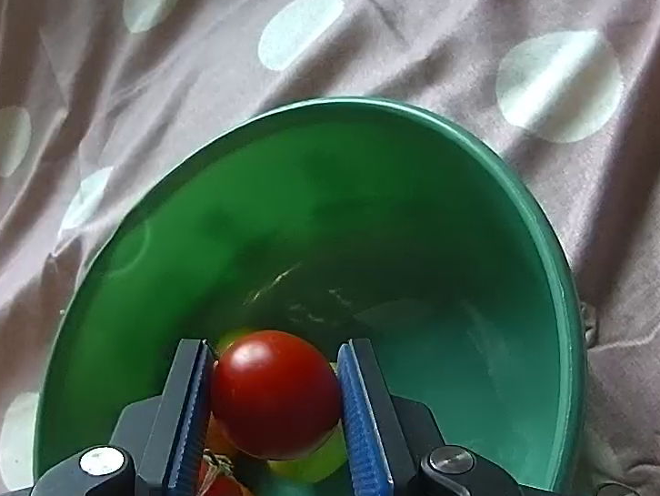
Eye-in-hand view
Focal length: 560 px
**For my lab report, what is the width of the tomato near x=275, y=390? Reply in plain English.**
Approximately 1.1 inches.

**Please determine how far apart the bowl near x=331, y=222 and the tomato near x=275, y=390 are. Reply in plain English.**
Approximately 5.6 inches.

**What's the range from the camera to the bowl near x=331, y=222? Reply in plain English.**
About 9.8 inches from the camera.

**How far does the camera sit from the tomato near x=275, y=390? Reply in plain English.**
4.5 inches or so.

